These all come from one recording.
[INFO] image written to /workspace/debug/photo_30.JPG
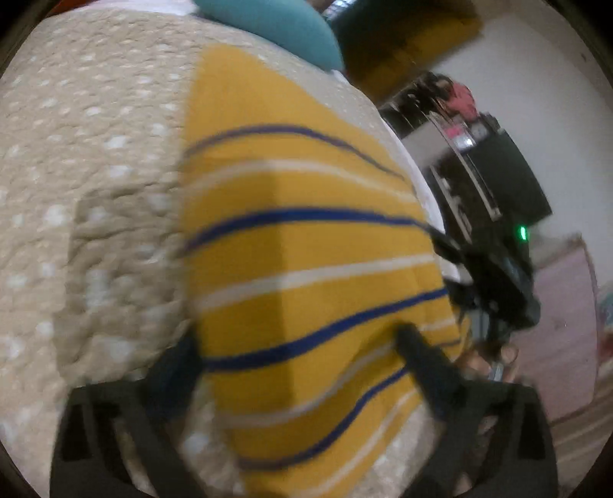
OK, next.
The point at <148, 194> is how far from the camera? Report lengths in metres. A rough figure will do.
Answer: 0.1
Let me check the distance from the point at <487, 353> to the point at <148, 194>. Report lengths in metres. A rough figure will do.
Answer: 0.3
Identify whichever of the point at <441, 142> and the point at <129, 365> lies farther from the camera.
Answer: point at <441, 142>
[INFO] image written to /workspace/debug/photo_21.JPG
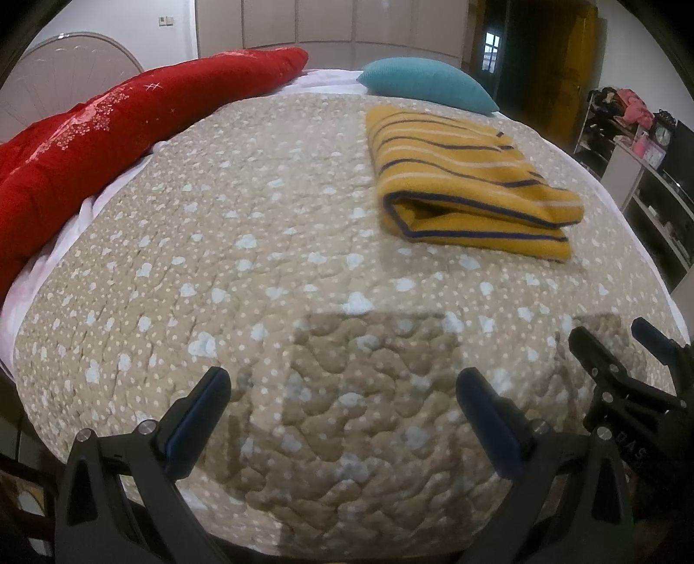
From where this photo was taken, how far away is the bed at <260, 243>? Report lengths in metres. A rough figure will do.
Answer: 0.2
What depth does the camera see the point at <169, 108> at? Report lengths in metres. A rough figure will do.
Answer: 0.4
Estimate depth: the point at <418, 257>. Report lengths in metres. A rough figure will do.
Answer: 0.2
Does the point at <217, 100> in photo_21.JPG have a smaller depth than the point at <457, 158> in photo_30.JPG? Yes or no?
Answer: yes
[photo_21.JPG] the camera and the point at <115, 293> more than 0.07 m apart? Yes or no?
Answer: yes
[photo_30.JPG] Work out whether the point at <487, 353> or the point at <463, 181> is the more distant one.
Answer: point at <463, 181>
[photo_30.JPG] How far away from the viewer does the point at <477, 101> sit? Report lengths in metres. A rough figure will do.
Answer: 1.3
